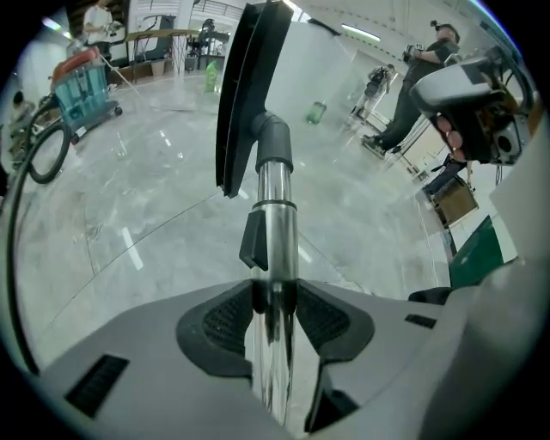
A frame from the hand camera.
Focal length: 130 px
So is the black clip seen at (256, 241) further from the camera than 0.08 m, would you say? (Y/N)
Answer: Y
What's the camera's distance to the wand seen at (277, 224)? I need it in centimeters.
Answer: 10.3 cm
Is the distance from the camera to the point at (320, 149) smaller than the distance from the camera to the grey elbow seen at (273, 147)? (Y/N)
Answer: N
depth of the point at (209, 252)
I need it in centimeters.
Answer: 20.7 cm
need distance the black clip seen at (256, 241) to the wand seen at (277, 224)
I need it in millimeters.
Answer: 21 mm
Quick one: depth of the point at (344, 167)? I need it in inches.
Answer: 21.4 in
